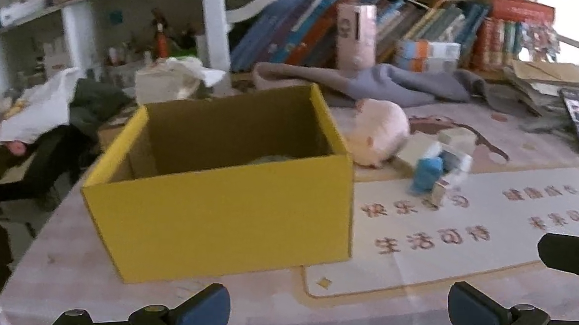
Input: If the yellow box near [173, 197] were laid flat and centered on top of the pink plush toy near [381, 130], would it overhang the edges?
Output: Yes
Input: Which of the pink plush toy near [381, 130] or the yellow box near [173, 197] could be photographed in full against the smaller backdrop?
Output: The pink plush toy
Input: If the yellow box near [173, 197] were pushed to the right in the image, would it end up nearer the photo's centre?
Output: Yes
